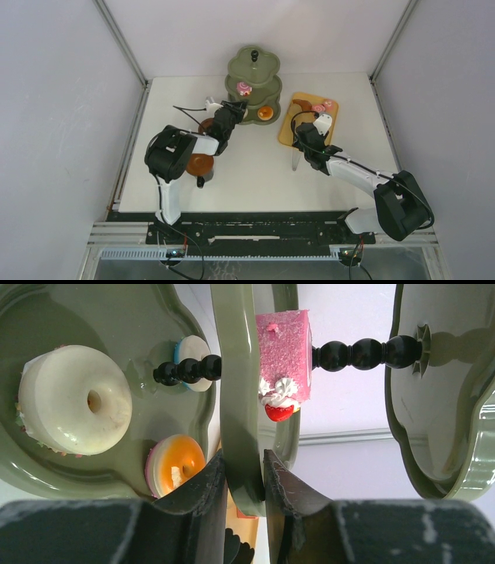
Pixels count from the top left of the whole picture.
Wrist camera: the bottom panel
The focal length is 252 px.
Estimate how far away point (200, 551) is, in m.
0.063
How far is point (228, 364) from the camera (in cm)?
10.9
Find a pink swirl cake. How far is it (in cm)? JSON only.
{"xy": [284, 348], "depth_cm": 13.4}
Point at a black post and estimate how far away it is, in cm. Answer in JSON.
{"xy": [356, 353], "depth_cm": 15.9}
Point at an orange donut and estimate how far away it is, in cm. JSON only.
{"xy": [175, 472], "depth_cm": 23.2}
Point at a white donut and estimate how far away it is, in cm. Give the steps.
Pixel: (73, 401)
Edge pixels: (68, 453), (82, 345)
Apparent span = √((82 - 68)² + (453 - 345)²) = 109 px
Physical span ≈ 7.1 cm
Distance from the camera = focal length · physical span / apparent span = 252 · 7.1 / 109 = 16.4 cm
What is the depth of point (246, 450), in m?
0.117
